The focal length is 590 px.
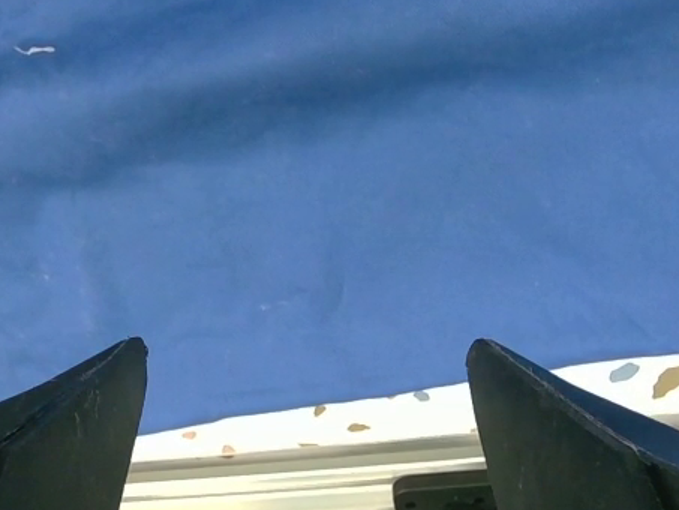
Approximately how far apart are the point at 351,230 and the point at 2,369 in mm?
203

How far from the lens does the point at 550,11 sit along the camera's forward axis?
185 millimetres

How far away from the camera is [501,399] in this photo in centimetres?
12.3

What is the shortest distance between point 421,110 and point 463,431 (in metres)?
0.188

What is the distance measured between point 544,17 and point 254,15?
0.092 metres

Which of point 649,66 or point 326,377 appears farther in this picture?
point 326,377

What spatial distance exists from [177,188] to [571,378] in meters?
0.216

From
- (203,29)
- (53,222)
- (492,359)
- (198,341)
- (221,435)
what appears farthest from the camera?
(221,435)

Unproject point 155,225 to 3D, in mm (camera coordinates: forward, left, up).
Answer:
(253, 80, 13)

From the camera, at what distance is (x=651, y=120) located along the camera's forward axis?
0.746 ft

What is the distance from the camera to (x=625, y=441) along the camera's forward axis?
3.21 inches

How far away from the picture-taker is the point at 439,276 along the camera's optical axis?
0.265 meters

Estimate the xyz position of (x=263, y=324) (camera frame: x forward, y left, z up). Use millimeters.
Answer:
(280, 37, -33)

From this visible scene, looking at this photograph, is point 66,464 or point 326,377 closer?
point 66,464

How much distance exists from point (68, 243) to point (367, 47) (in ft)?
0.516

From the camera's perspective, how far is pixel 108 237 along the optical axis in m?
0.256

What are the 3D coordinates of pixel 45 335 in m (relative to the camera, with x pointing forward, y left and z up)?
(0.288, 0.148, -0.040)

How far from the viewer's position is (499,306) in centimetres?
27.1

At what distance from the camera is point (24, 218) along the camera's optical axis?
24.9 centimetres

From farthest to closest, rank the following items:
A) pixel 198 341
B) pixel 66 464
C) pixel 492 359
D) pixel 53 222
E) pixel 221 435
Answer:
pixel 221 435 → pixel 198 341 → pixel 53 222 → pixel 492 359 → pixel 66 464

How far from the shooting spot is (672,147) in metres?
0.232

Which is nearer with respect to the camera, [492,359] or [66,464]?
[66,464]

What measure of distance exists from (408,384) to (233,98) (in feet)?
0.542
